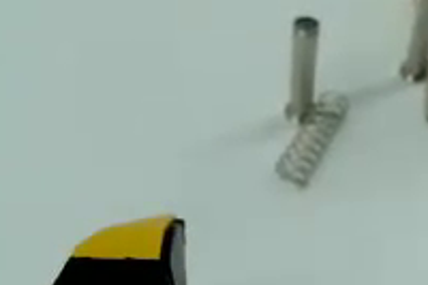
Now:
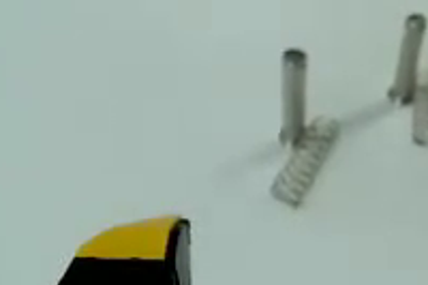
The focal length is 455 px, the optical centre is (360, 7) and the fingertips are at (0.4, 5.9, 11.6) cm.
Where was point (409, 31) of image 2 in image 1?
[424, 5]
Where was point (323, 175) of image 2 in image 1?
[331, 153]
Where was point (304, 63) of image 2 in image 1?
[316, 31]
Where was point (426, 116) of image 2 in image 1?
out of view
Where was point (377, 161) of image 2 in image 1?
[387, 140]
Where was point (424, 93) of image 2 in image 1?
out of view
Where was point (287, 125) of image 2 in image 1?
[294, 99]
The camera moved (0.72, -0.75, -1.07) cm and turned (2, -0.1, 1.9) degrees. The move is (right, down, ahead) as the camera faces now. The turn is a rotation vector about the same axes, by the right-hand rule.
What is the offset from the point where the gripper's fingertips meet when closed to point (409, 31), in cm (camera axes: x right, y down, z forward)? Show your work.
Same point in image 1: (424, 5)
Lens distortion: small
Corrected for the turn = (424, 5) rotated by (-2, 0.1, -1.9) degrees = (425, 19)
Shift in x = 425 - 409 = 16 px
Pixels from centre = 425 - 360 = 65 px
Depth = (focal length * move right - pixels from centre * move ahead) / shift = (455 * 0.72 - 65 * (-1.07)) / 16 = (327.6 - (-69.55)) / 16 = 397.15 / 16 = 24.8 cm
Right of the camera = (x - centre x) * depth / focal length = (409 - 360) * 24.8 / 455 = 2.7 cm
Down from the camera = (y - centre y) * depth / focal length = (31 - 7) * 24.8 / 455 = 1.3 cm
Offset = (right, down, depth) - fingertips = (2.7, 1.3, 24.8) - (0.4, 5.9, 11.6) = (2.3, -4.6, 13.2) cm
Between the fingers? no
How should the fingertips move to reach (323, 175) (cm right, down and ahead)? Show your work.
Same point in image 1: (331, 153)
Lens distortion: large, but it has little effect on this depth
Corrected for the turn = (331, 153) rotated by (-2, 0.1, -1.9) degrees = (337, 172)
Shift in x = 337 - 323 = 14 px
Pixels from centre = 337 - 360 = -23 px
Depth = (focal length * move right - pixels from centre * move ahead) / shift = (455 * 0.72 - (-23) * (-1.07)) / 14 = (327.6 - 24.61) / 14 = 302.99 / 14 = 21.6 cm
Right of the camera ~ -1.8 cm
Down from the camera ~ 8.4 cm
Offset = (right, down, depth) - fingertips = (-1.8, 8.4, 21.6) - (0.4, 5.9, 11.6) = (-2.2, 2.5, 10.0) cm
Between the fingers? no
